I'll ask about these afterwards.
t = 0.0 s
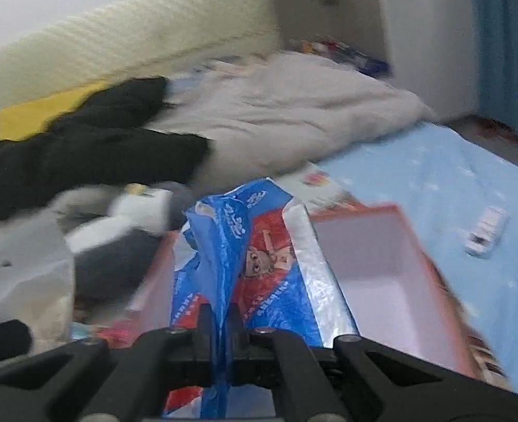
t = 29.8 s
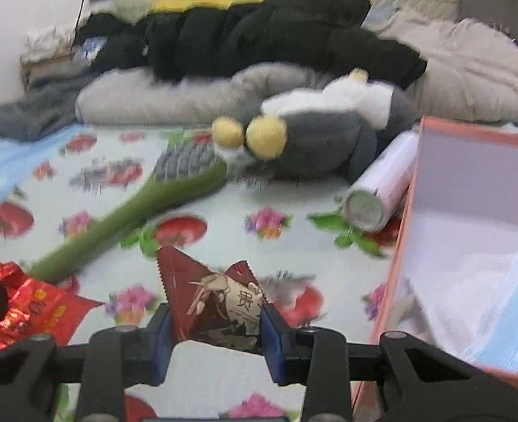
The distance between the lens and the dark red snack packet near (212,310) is 14.3 centimetres.
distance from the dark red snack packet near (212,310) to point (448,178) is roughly 40.0 centimetres
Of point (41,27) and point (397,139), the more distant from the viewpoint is point (41,27).
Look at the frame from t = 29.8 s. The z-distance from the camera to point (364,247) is 43.0 centimetres.
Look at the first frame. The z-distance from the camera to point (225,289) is 14.5 centimetres.
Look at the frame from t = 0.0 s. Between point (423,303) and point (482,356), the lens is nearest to point (482,356).
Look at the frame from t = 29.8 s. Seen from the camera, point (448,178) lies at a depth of 44.2 centimetres.
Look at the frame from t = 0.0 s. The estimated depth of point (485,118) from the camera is 217.1 centimetres.
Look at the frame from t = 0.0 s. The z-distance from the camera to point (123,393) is 6.9 centimetres.
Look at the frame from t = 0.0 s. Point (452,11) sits 181.3 centimetres from the camera.
